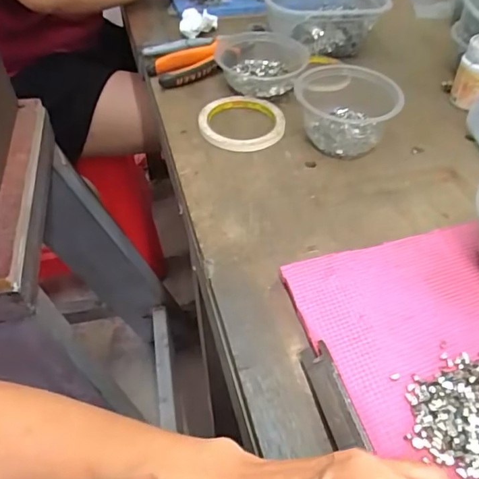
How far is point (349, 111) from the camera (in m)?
0.524
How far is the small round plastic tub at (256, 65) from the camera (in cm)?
62.8
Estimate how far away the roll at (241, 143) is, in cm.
56.7
